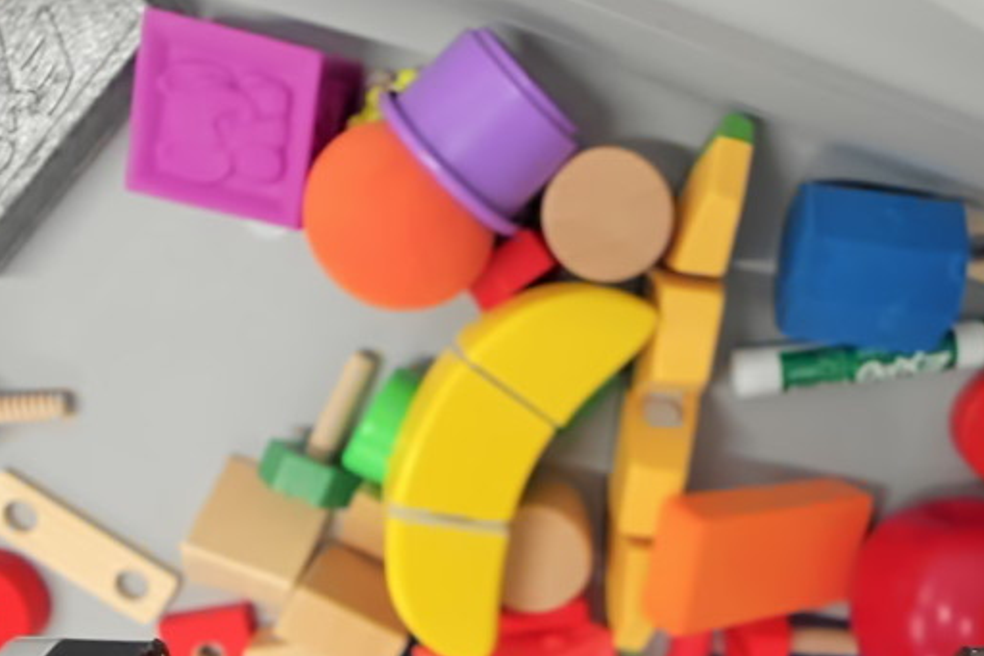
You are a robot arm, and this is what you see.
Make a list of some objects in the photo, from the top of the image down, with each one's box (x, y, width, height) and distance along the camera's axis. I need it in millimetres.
- magenta toy cube: [127, 10, 234, 219]; 301 mm
- purple plastic cup: [384, 29, 193, 206]; 292 mm
- orange ball: [304, 121, 190, 189]; 294 mm
- blue wooden block: [776, 183, 195, 169]; 318 mm
- orange rectangular block: [644, 479, 229, 156]; 337 mm

